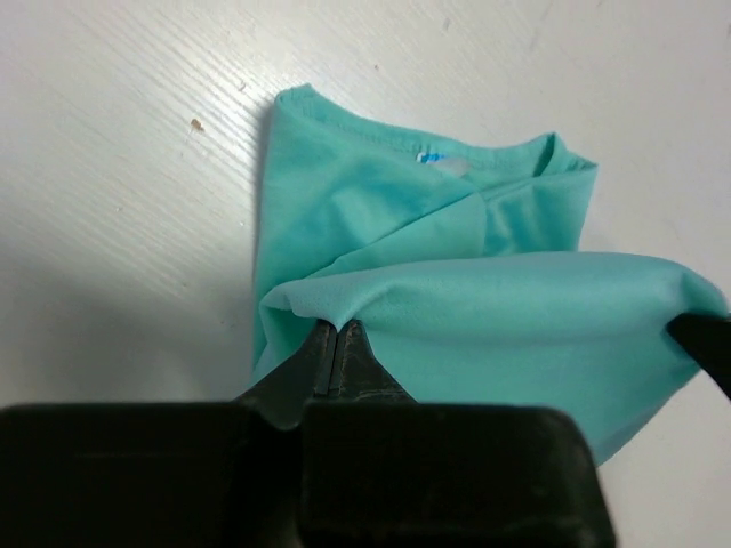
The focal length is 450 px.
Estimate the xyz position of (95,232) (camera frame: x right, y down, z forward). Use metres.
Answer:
(-0.123, -0.022, 0.209)

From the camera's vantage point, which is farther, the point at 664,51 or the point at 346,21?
the point at 664,51

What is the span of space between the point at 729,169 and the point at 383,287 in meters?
0.390

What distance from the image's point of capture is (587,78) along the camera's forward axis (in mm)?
301

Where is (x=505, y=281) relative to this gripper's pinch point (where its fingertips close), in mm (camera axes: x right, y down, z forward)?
(63, -16, 23)

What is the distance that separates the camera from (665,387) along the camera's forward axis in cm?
23.0

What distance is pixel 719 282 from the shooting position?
0.399 meters

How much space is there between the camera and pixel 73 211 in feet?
0.669

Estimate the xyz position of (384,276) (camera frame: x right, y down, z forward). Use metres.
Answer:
(0.010, -0.001, 0.157)

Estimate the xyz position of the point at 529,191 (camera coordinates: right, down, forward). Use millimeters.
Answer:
(108, -55, 280)

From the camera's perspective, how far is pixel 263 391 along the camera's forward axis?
0.086 m

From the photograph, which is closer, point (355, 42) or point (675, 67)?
point (355, 42)

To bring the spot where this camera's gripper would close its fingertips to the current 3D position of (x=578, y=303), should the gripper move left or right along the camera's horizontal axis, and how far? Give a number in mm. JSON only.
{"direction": "right", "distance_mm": 96}

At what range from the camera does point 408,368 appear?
0.596 ft

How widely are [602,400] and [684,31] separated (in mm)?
289

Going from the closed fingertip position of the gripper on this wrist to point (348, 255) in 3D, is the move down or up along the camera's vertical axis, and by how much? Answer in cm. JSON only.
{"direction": "up", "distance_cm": 2.9}

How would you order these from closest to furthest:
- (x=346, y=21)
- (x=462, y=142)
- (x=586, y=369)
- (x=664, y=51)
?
(x=586, y=369) → (x=346, y=21) → (x=462, y=142) → (x=664, y=51)

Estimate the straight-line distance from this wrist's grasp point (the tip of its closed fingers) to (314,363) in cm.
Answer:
4.9

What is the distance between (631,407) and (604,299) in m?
0.085

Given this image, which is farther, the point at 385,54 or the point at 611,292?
the point at 385,54

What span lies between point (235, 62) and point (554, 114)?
0.206 metres

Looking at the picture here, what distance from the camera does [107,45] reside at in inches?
7.77

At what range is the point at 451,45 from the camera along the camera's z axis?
259mm

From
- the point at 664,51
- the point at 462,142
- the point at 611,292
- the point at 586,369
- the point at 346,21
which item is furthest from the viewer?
the point at 664,51

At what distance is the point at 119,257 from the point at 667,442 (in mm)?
477

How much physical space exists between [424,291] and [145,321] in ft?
0.479

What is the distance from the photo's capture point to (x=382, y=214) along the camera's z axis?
0.821 ft
